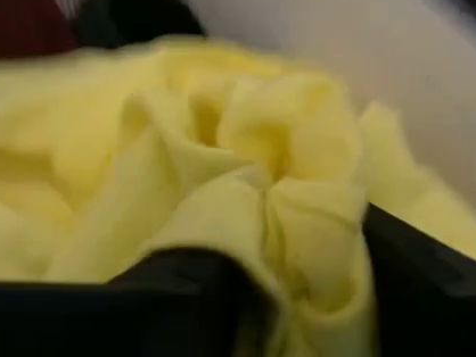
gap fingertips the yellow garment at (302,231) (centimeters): 3.5
